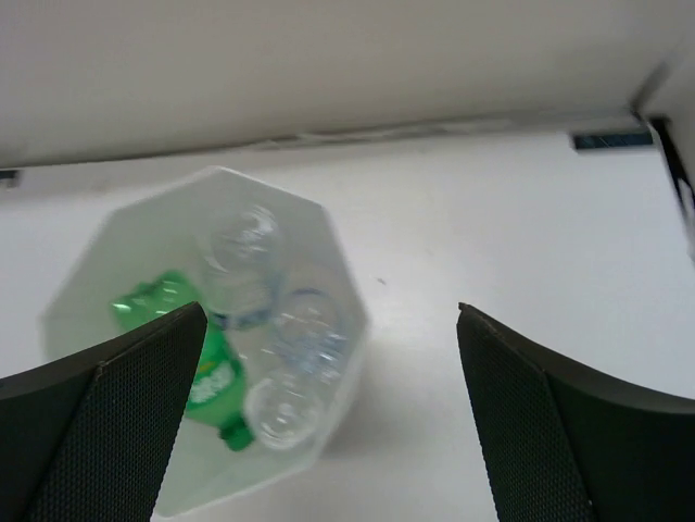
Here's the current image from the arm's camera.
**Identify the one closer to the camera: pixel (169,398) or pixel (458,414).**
Pixel (169,398) is closer to the camera.

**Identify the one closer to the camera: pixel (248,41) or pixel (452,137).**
Pixel (248,41) is closer to the camera.

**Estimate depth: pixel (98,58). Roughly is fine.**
Pixel (98,58) sits about 50 cm away.

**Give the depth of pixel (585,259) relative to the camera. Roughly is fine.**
I'd say 55 cm.

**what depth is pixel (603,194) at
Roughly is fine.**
58 cm, roughly.

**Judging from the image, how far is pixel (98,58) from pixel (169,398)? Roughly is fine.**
Roughly 54 cm in a straight line.

